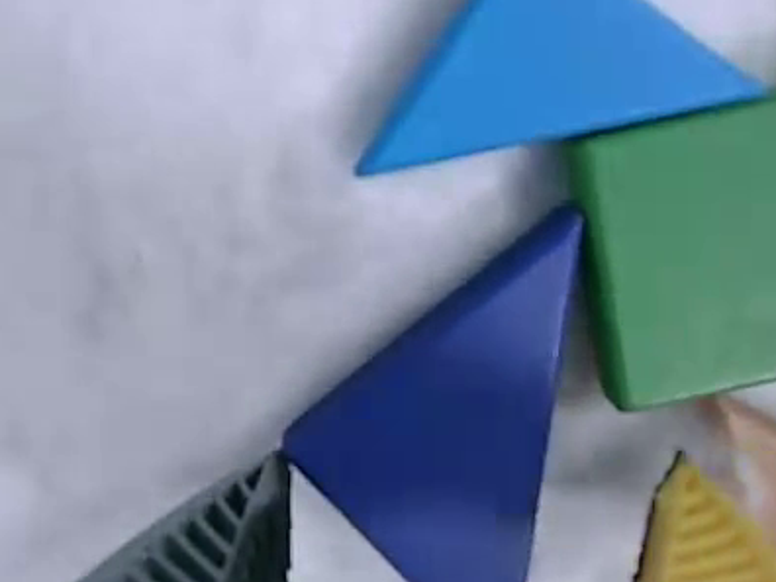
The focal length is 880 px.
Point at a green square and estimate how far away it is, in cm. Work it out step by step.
Location: (737, 218)
Endpoints: (714, 110), (772, 379)
Apparent span = sqrt((772 - 714)^2 + (379 - 110)^2) = 275 px
True span ≈ 3.4 cm
Distance from the camera = focal length * true span / apparent span = 880 * 3.4 / 275 = 10.9 cm
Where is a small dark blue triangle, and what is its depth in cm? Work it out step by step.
Location: (424, 447)
Endpoints: (314, 405), (545, 442)
Apparent span = sqrt((545 - 314)^2 + (442 - 405)^2) = 234 px
True span ≈ 2.9 cm
Distance from the camera = focal length * true span / apparent span = 880 * 2.9 / 234 = 10.9 cm
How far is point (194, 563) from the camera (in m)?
0.101
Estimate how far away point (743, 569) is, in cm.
9.9
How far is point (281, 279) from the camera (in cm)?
11.8
